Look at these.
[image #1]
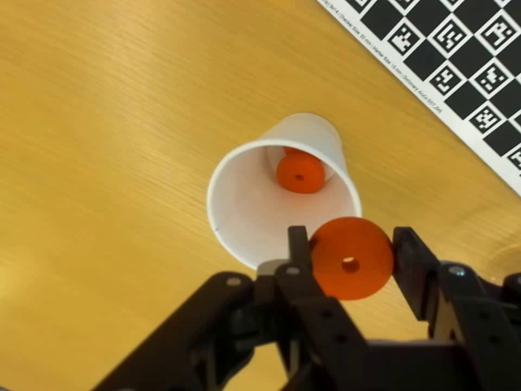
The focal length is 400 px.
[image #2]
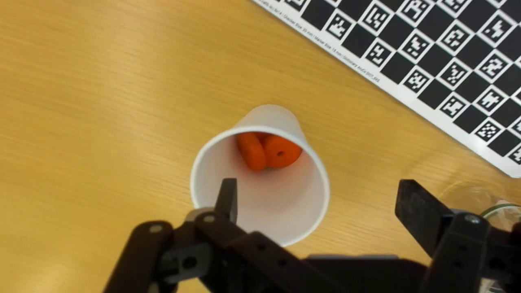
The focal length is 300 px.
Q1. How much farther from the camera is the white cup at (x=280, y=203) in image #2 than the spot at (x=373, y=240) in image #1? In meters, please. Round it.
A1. 0.08 meters

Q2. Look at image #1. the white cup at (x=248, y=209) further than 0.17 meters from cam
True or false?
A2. true

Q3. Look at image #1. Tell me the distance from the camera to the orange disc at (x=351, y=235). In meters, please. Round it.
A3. 0.16 meters

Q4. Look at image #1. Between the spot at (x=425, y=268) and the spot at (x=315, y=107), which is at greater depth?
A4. the spot at (x=315, y=107)

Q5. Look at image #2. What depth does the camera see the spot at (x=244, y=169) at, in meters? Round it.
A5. 0.27 meters

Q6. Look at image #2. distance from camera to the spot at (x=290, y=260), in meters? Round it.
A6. 0.09 meters

